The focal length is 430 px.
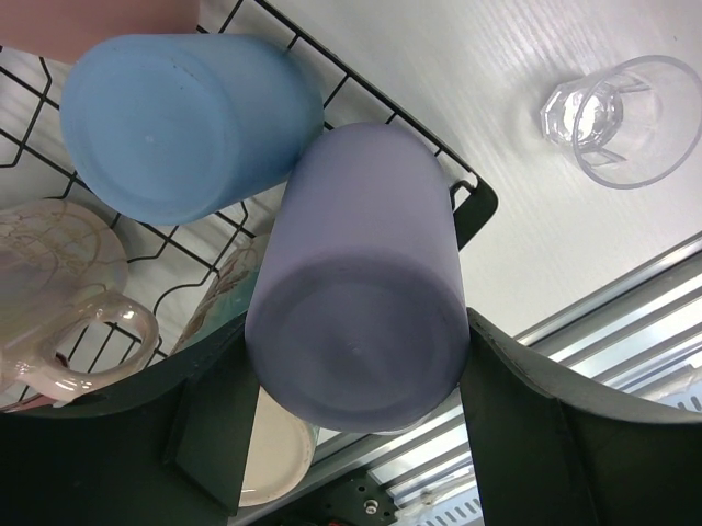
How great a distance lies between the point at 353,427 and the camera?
0.411ft

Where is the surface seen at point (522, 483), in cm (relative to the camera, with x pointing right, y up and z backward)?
(3.3, -4.3, -8.3)

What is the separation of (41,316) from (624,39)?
36.8cm

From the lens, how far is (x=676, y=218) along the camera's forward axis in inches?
11.83

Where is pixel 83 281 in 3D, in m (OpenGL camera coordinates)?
(-0.165, -0.011, -0.257)

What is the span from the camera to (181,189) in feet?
0.473

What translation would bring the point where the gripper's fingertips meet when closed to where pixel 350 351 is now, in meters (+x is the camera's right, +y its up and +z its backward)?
(-0.003, -0.004, 0.035)

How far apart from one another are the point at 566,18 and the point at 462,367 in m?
0.243

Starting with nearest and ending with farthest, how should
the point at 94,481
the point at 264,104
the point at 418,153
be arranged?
the point at 94,481 → the point at 264,104 → the point at 418,153

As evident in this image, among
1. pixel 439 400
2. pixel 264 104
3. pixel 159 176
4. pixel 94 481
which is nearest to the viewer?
pixel 94 481

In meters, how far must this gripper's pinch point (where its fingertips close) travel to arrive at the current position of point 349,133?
0.089

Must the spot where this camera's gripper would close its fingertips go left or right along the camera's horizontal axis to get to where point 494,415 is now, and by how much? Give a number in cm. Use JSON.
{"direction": "right", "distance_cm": 3.2}

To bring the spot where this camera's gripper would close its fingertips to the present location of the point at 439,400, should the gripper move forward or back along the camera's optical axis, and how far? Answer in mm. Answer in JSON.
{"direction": "back", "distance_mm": 28}

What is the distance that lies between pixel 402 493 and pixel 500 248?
0.261 metres

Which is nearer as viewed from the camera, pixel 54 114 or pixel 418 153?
pixel 418 153

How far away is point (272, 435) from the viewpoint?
17.5cm

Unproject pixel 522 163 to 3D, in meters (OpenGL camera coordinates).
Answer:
(0.113, 0.068, -0.289)

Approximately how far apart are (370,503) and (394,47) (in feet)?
1.282

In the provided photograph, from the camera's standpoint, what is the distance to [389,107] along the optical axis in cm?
27.7

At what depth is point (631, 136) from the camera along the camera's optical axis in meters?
0.256

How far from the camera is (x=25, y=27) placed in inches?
6.13

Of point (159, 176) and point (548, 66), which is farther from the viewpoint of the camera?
point (548, 66)

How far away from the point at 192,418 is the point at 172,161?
0.090 metres

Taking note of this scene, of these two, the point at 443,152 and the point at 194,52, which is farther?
the point at 443,152

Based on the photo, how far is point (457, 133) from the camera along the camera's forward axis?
0.927 ft

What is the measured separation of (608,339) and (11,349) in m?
0.392

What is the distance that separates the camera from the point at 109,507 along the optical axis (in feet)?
0.203
